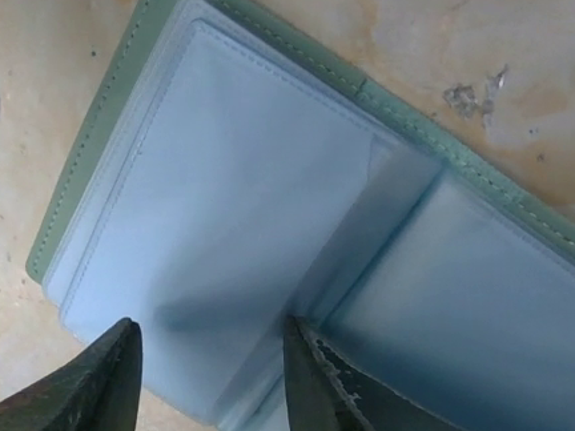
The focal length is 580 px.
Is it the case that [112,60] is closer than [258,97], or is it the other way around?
[258,97]

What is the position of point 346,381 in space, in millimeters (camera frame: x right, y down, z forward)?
(10, 29, 99)

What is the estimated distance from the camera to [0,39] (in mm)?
168

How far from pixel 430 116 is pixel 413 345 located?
52 mm

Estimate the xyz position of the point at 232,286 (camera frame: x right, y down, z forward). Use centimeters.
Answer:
(-1.4, 1.8, 14.4)

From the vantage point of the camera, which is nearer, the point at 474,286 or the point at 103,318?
the point at 474,286

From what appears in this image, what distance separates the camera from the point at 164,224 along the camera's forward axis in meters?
0.145

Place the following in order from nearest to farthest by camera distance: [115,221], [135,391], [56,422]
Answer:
[56,422] < [135,391] < [115,221]

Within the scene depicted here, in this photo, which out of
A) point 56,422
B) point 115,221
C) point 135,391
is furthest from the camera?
point 115,221

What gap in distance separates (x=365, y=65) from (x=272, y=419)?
9.3 cm

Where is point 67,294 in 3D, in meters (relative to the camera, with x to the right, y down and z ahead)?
(-0.063, 0.023, 0.158)

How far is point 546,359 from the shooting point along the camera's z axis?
0.414ft

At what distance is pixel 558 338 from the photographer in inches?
4.93

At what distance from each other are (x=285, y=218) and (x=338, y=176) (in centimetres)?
1.6

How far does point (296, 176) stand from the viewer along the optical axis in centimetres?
13.4

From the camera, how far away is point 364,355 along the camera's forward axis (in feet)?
0.456

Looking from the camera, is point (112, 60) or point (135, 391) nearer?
point (135, 391)

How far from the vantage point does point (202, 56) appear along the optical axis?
13.6cm

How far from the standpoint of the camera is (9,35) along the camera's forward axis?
0.166 meters

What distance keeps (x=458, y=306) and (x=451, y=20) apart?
0.062 m

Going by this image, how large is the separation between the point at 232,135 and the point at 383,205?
0.039 meters

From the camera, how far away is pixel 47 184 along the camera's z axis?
6.78 inches

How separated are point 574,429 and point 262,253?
0.078m
